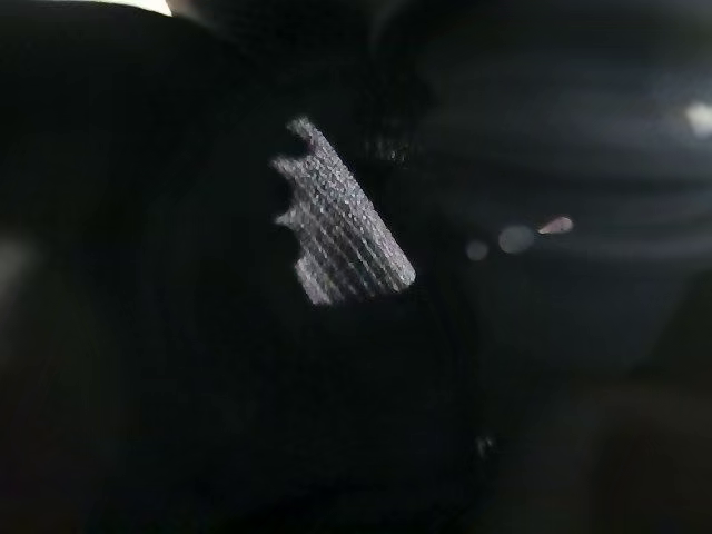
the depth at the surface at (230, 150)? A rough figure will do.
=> Approx. 10 cm.
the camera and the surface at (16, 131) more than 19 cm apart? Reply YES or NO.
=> NO.
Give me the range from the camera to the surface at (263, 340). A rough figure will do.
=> Approx. 9 cm.
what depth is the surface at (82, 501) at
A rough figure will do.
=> Approx. 6 cm.
